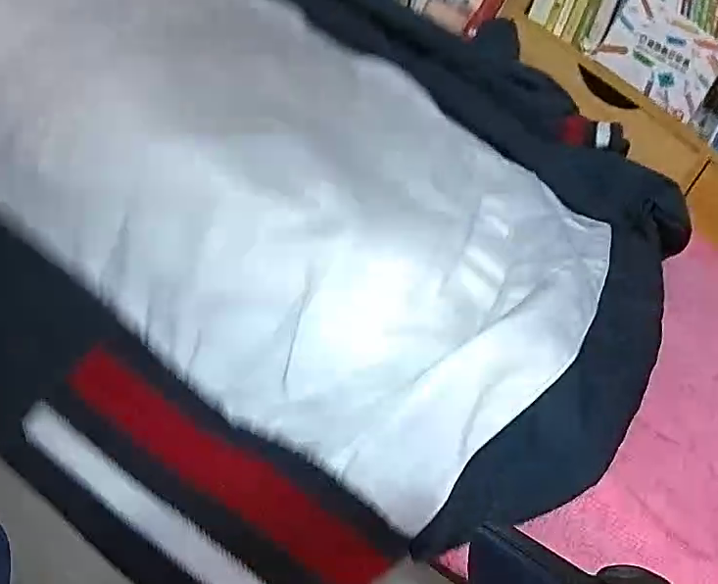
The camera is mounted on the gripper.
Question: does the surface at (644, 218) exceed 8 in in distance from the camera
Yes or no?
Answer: yes

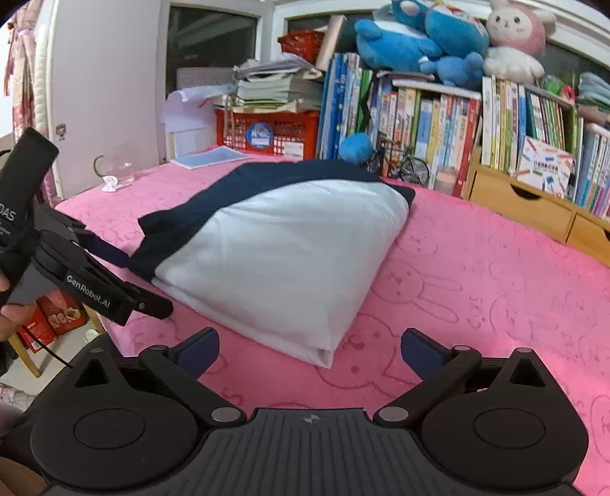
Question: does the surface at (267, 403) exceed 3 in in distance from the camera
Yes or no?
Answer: yes

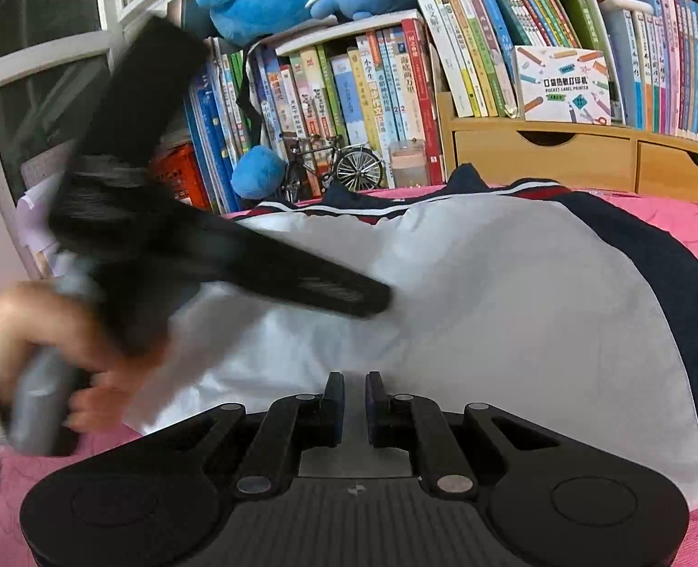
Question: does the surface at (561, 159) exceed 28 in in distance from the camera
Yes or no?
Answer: no

